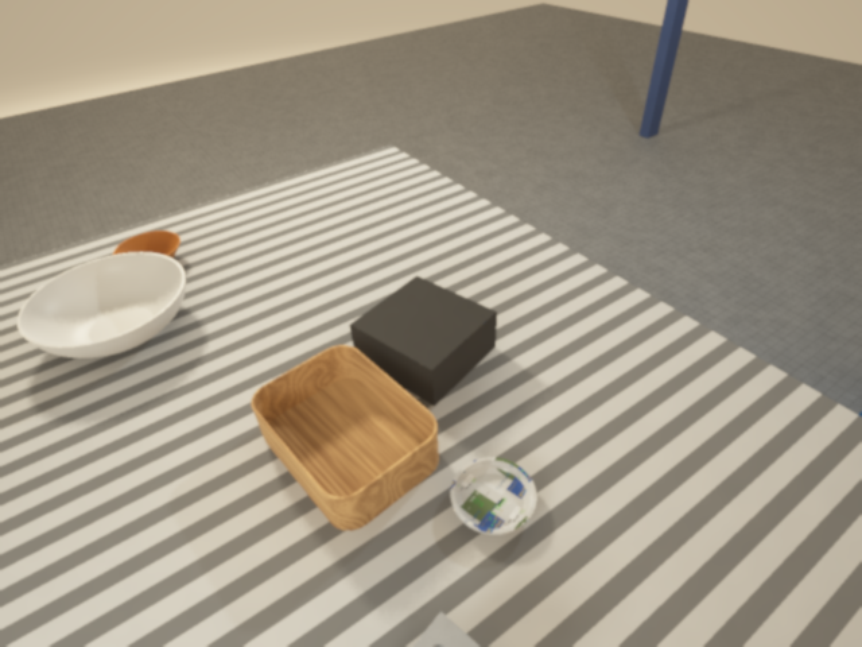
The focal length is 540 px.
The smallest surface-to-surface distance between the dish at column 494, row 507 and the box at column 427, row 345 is 3.5 inches.
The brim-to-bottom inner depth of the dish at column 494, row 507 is 0.4 inches.
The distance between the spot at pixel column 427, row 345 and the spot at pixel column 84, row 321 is 18.8 inches.
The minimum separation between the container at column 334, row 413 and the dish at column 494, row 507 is 1.0 inches.
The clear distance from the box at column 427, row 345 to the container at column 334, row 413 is 0.8 inches.
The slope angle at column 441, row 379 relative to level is 90°.
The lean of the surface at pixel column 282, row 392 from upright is 0°.
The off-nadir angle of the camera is 49°.
